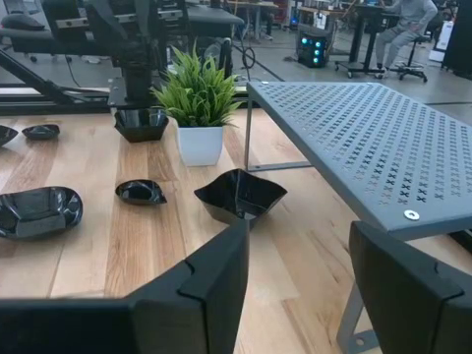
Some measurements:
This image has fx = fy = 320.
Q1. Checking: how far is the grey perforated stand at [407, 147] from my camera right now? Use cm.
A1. I'd say 29.7 cm.

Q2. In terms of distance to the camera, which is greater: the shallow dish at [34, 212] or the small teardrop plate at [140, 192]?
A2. It's the small teardrop plate.

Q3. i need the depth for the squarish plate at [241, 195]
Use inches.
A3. It's 16.3 in away.

